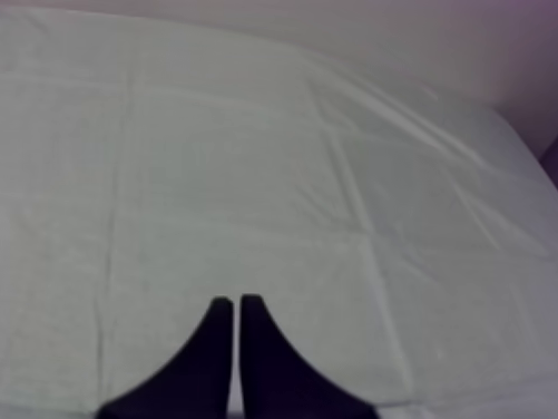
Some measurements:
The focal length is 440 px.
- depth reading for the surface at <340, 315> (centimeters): 32.0
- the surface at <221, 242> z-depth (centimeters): 33.4
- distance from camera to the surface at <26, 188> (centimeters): 30.8
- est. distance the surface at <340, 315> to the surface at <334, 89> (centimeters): 34.8
